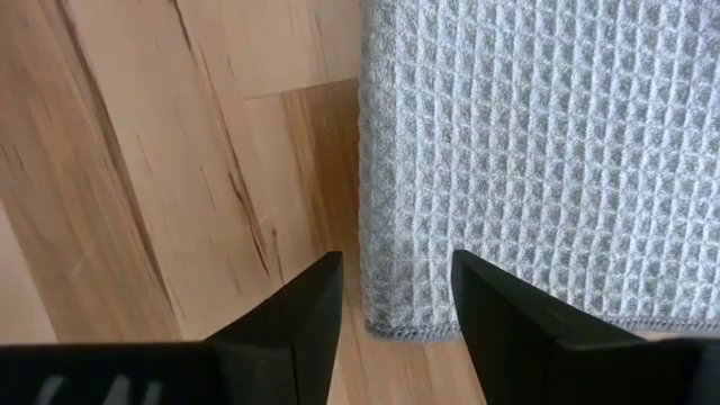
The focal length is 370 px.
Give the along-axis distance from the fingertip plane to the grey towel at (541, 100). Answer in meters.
Still 0.033 m.
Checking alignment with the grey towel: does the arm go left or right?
Right, no doubt.
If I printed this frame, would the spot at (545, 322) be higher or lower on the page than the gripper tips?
The spot at (545, 322) is lower in the frame.
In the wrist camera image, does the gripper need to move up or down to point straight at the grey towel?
Shift up.
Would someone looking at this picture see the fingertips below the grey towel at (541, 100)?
Yes.
